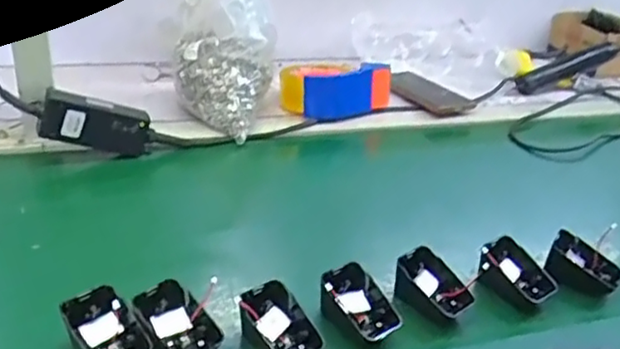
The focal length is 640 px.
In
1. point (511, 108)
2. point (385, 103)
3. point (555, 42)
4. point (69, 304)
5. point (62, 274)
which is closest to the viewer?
point (69, 304)

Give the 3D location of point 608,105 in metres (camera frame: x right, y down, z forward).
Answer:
(0.511, -0.117, 1.088)

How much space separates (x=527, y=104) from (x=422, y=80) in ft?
0.574

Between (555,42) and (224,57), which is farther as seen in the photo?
(555,42)

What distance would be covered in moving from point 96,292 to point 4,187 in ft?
1.120

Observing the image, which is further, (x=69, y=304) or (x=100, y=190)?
(x=100, y=190)

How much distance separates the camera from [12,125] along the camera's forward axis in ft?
2.510

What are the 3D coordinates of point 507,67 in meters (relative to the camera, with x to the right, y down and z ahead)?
(0.334, -0.181, 1.079)

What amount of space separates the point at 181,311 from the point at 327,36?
911mm

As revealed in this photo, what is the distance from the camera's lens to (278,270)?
900 mm

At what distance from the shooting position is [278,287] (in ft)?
1.675

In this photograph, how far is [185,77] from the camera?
0.810 m

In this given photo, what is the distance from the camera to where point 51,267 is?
0.689 metres

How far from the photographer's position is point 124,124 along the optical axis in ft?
2.387

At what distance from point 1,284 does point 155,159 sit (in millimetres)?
226

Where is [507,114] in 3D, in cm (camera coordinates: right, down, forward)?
(31.5, -9.6, 101.7)

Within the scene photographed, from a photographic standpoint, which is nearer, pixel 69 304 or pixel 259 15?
pixel 69 304

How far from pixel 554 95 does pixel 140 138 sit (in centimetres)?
71.4

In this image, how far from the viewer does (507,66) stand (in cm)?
108.2

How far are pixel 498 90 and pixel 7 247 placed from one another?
2.433 ft

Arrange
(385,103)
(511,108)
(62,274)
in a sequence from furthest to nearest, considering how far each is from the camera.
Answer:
1. (511,108)
2. (385,103)
3. (62,274)

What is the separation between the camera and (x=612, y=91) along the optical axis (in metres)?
1.083

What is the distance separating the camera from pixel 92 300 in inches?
18.84
